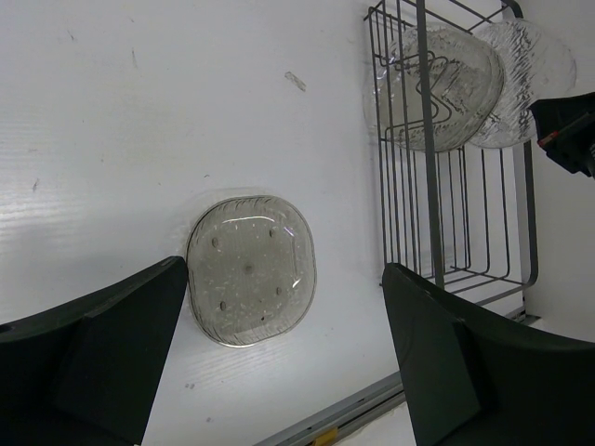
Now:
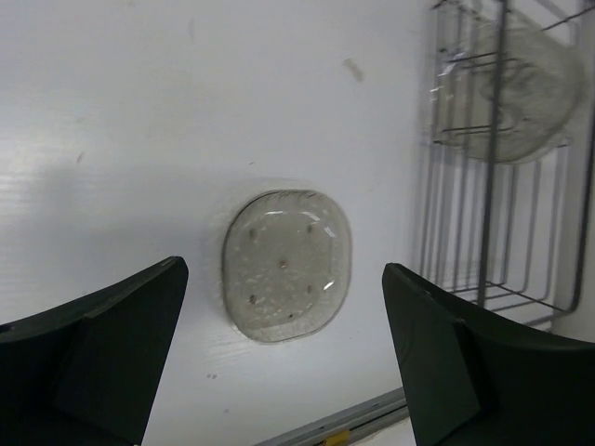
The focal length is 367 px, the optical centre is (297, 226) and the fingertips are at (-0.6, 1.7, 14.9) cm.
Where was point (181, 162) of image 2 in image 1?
[137, 181]
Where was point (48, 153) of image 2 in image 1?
[5, 185]
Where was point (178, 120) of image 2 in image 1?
[130, 142]
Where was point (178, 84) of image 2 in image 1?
[126, 109]
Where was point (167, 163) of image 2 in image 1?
[123, 184]
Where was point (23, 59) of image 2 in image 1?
out of view
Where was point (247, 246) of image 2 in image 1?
[210, 255]
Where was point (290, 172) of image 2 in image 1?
[244, 180]
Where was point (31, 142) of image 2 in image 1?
out of view
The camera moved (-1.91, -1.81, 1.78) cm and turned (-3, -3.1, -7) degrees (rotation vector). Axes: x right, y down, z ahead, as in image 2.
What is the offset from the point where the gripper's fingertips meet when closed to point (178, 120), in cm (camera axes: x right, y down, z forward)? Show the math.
In image 1: (130, 142)
Lens distortion: small
Corrected for the turn = (130, 142) rotated by (3, 3.1, 7) degrees = (164, 105)
Disparity in y = 105 - 120 = -15 px
Pixels from centre = 105 - 226 = -121 px
Depth = (focal length · move down - pixels from centre · move ahead) / disparity = (367 · (-1.81) - (-121) · 1.78) / (-15) = (-664.27 - (-215.38)) / (-15) = -448.89 / (-15) = 29.9 cm
Right of the camera = (x - centre x) · depth / focal length = (178 - 297) · 29.9 / 367 = -9.7 cm
Down from the camera = (y - centre y) · depth / focal length = (120 - 226) · 29.9 / 367 = -8.6 cm
From the fingertips = (right, down, depth) - fingertips = (-9.7, -8.6, 29.9) - (-0.6, 1.7, 14.9) = (-9.1, -10.3, 15.0) cm
Between the fingers? no
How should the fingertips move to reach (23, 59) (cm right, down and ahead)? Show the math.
In image 1: out of view, so can't triangulate
Depth by eye ≈ 23.3 cm
Right of the camera ≈ -17.7 cm
Down from the camera ≈ -10.7 cm
From the fingertips = (right, down, depth) - fingertips = (-17.7, -10.7, 23.3) - (-0.6, 1.7, 14.9) = (-17.1, -12.4, 8.4) cm
Between the fingers? no
